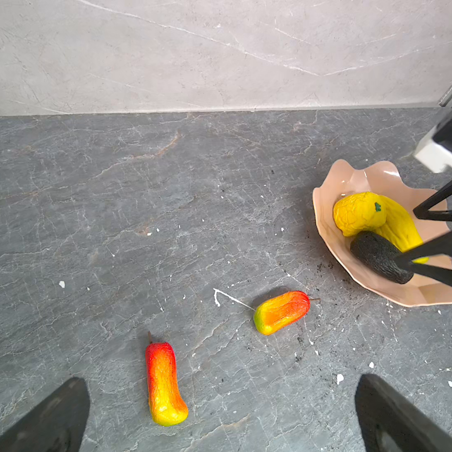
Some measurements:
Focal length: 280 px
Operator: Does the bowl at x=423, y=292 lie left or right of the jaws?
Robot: right
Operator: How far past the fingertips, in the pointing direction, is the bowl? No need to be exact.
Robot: 266 mm
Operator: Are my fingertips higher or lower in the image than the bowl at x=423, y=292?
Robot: lower
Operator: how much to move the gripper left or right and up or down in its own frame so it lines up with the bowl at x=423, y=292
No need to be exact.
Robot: right by 297 mm, down by 159 mm
